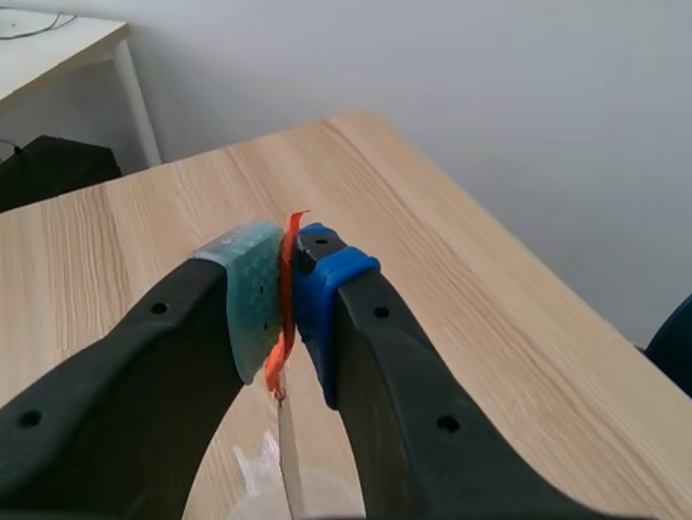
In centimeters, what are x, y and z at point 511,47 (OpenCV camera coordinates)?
(28.5, -36.5, 93.9)

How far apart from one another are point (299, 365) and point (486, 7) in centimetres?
70.4

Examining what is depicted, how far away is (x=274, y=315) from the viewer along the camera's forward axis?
123 mm

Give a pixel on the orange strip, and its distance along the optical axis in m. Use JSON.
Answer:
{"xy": [286, 278], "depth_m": 0.122}

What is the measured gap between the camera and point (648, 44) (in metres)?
0.863

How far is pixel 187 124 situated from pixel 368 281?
4.295ft

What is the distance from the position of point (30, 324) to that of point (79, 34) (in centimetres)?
79.8

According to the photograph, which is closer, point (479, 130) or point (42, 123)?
point (479, 130)

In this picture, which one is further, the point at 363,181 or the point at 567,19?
the point at 567,19

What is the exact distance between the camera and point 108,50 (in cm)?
112.8

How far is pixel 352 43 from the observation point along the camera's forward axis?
1.027 meters

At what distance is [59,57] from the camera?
40.75 inches

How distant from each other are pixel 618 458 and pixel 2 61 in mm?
1181

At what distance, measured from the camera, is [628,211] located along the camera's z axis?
1.066 metres

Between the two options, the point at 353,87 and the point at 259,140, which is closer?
the point at 259,140

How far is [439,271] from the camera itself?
0.599m

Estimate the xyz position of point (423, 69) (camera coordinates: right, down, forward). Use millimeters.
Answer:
(144, -354, 1017)

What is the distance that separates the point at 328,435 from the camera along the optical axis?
0.469m
